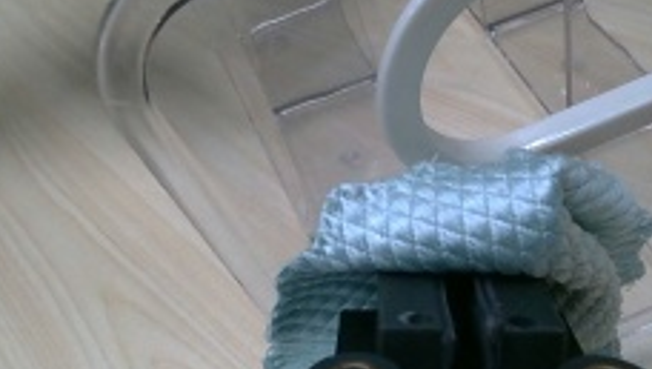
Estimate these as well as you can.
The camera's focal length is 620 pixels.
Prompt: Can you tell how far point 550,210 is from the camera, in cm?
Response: 8.2

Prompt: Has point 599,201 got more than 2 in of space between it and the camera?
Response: yes

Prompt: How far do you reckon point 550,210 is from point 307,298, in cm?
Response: 4.0

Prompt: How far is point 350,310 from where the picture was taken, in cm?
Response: 9.2

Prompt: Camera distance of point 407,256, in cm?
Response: 8.6

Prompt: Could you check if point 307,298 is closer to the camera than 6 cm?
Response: no

